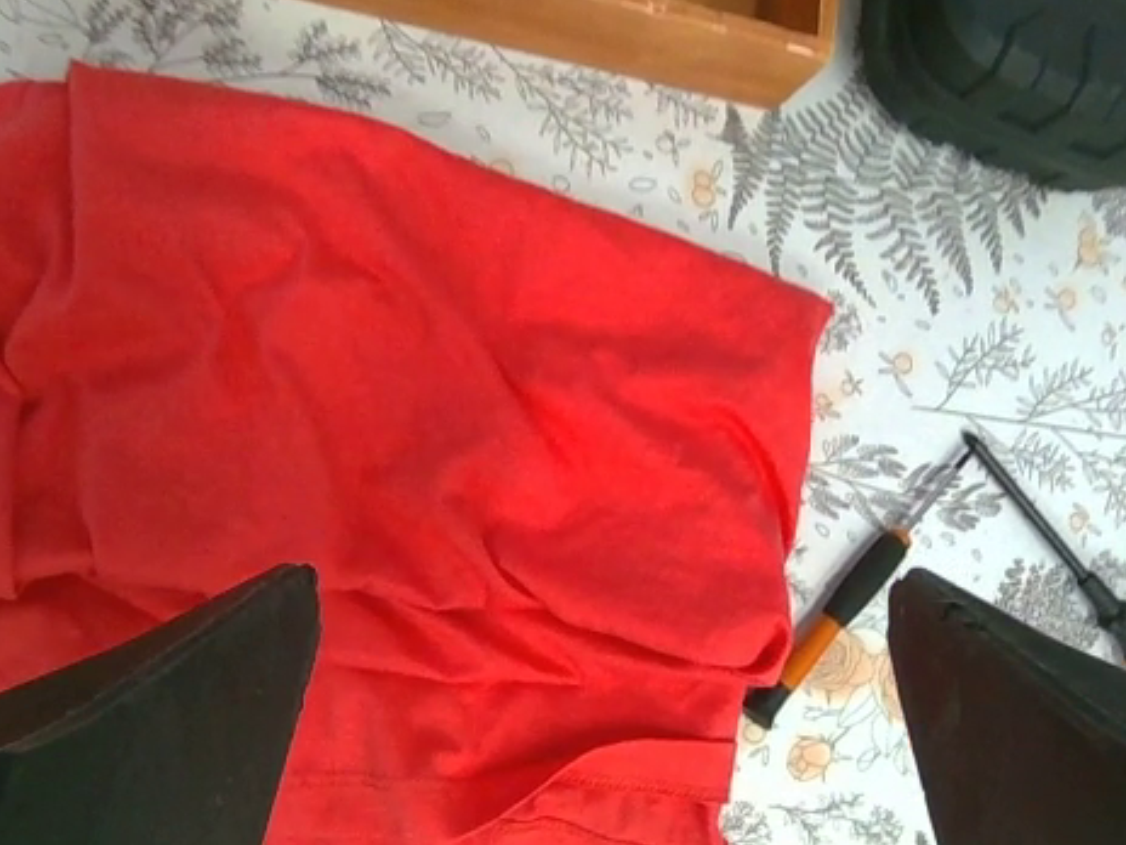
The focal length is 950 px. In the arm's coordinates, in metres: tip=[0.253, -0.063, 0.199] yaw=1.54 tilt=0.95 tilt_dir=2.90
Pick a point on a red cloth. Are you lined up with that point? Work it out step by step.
Red cloth: pixel (183, 336)
Spot straight below the gripper: (469, 546)
Offset right in the image: about -0.086 m
Offset up in the image: about 0.063 m
Image right, in the arm's axes = (cos(yaw), sin(yaw)) = (cos(1.54), sin(1.54)) = (0.031, 1.000)
Image up, in the arm's axes = (-sin(yaw), cos(yaw)) = (-1.000, 0.031)
Move = offset right * image right + offset up * image up = -0.086 * (0.031, 1.000) + 0.063 * (-1.000, 0.031) = (-0.066, -0.084) m
New position = tip + move = (0.253, -0.063) + (-0.066, -0.084) = (0.187, -0.147) m
Length of the move = sqrt((-0.066)^2 + (-0.084)^2) = 0.107 m
Lined up (within 0.02 m)? 0.107 >= 0.02, so no
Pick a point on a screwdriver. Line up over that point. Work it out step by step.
Screwdriver: pixel (877, 562)
Spot straight below the gripper: (469, 546)
Offset right in the image: about 0.159 m
Offset up in the image: about -0.008 m
Image right, in the arm's axes = (cos(yaw), sin(yaw)) = (cos(1.54), sin(1.54)) = (0.031, 1.000)
Image up, in the arm's axes = (-sin(yaw), cos(yaw)) = (-1.000, 0.031)
Move = offset right * image right + offset up * image up = 0.159 * (0.031, 1.000) + (-0.008) * (-1.000, 0.031) = (0.013, 0.159) m
New position = tip + move = (0.253, -0.063) + (0.013, 0.159) = (0.266, 0.096) m
Length of the move = sqrt(0.013^2 + 0.159^2) = 0.160 m
Lined up already (within 0.02 m)? 0.160 >= 0.02, so no
